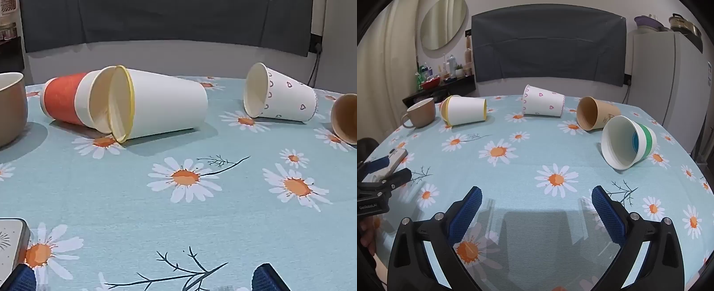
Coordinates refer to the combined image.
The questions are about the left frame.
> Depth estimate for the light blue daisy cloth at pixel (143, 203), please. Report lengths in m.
0.194 m
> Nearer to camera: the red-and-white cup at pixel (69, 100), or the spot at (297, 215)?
the spot at (297, 215)
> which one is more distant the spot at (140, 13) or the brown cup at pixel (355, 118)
the spot at (140, 13)
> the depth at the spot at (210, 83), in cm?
48.8 cm
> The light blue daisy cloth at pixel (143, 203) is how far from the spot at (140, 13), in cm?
88.2 cm
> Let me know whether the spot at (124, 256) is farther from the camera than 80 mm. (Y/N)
Y
